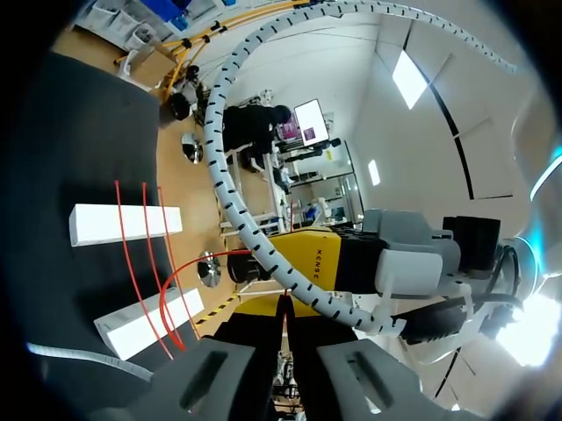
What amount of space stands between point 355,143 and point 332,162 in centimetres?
98.4

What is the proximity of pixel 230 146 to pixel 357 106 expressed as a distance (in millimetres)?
3577

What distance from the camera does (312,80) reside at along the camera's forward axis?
2.567 metres

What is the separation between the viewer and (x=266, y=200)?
398.8 cm

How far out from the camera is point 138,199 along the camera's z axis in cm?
38.6

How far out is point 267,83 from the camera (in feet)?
8.110

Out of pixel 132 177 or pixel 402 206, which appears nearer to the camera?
pixel 132 177

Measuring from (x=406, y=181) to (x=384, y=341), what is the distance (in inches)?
177.10

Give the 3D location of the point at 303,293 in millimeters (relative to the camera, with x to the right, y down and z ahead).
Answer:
(7, 32, 70)

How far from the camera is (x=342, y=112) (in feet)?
12.667

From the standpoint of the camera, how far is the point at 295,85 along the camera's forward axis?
2662 mm

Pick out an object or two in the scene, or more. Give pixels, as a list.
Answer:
- bars (123, 223)
- red cable (190, 262)
- white coiled cable (223, 182)

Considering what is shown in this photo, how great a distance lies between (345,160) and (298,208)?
274.9cm

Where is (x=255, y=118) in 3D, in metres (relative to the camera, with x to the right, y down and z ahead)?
(-0.258, -0.811, 1.408)

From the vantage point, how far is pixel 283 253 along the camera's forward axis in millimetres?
93

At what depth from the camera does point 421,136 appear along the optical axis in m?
1.736

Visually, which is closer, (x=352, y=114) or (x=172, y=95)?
(x=172, y=95)

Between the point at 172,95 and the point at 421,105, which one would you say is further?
the point at 421,105
